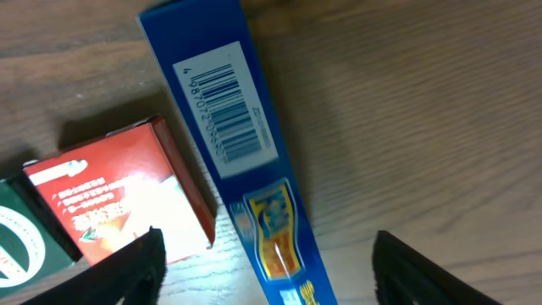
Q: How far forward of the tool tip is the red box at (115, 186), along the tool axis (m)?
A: around 0.058 m
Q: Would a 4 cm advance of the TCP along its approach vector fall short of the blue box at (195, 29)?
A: yep
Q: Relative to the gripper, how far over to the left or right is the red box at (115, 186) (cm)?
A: left: 8.6 cm
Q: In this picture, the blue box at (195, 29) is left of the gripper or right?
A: left
